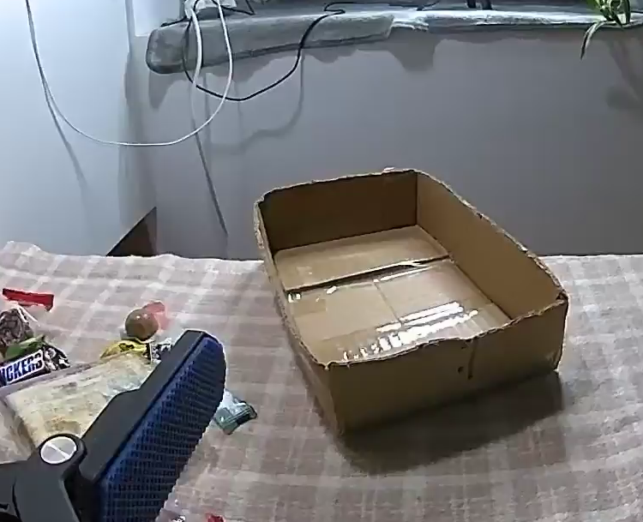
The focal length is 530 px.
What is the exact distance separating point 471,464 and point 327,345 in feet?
0.469

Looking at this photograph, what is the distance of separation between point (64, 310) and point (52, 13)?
0.434 m

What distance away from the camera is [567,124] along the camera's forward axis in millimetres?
743

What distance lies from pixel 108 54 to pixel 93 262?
1.398ft

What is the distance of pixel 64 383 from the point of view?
301 mm

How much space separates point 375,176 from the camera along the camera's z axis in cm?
50.6

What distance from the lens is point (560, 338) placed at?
0.312m

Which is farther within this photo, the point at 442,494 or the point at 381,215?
the point at 381,215

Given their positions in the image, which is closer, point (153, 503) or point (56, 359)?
point (153, 503)

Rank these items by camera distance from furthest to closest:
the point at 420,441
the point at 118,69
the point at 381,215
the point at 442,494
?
1. the point at 118,69
2. the point at 381,215
3. the point at 420,441
4. the point at 442,494

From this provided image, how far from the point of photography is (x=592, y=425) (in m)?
0.284

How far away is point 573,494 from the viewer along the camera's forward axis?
0.242 meters

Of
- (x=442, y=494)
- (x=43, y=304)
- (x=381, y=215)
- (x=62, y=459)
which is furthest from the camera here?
(x=381, y=215)

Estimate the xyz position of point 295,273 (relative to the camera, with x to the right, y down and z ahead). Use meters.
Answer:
(-0.023, 0.012, 0.471)

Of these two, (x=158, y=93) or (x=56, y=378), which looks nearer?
(x=56, y=378)

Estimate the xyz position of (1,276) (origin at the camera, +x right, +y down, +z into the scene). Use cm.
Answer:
(-36.0, 3.0, 51.1)

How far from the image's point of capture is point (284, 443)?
0.313 m

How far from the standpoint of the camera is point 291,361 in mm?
380

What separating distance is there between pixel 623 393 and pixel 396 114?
23.50 inches

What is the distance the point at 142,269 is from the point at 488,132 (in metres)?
0.556

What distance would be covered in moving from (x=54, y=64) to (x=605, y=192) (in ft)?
2.908

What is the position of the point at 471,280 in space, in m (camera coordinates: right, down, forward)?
(0.125, 0.018, 0.434)

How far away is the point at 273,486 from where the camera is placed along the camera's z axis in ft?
0.926
